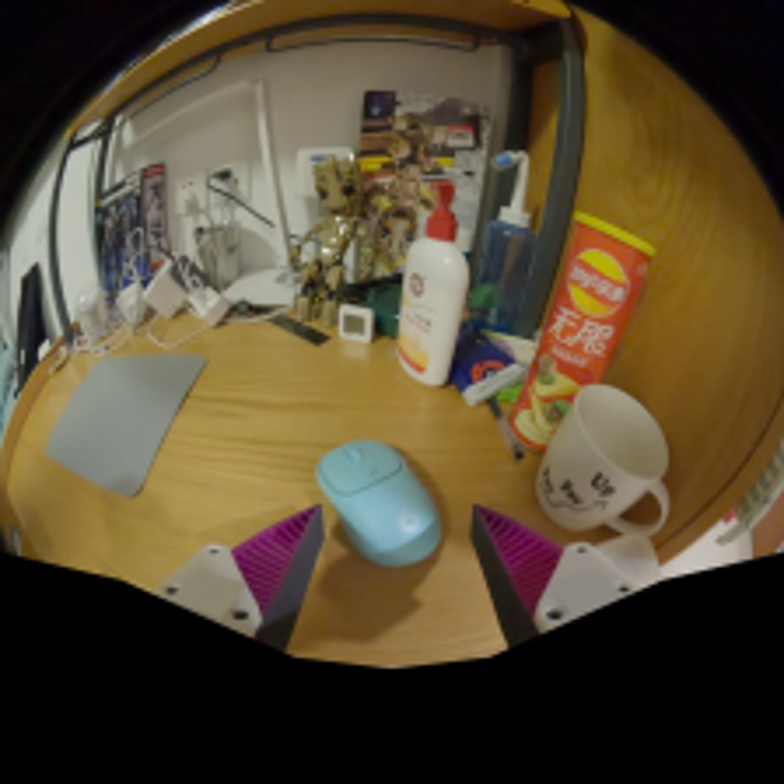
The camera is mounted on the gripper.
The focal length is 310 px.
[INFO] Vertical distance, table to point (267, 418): 0.0 centimetres.
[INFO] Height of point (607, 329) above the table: 14.0 centimetres.
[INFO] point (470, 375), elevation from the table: 2.2 centimetres.
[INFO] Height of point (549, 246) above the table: 15.5 centimetres.
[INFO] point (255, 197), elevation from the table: 17.0 centimetres.
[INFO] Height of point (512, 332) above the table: 2.6 centimetres.
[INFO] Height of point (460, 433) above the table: 0.0 centimetres.
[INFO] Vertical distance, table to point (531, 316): 5.5 centimetres.
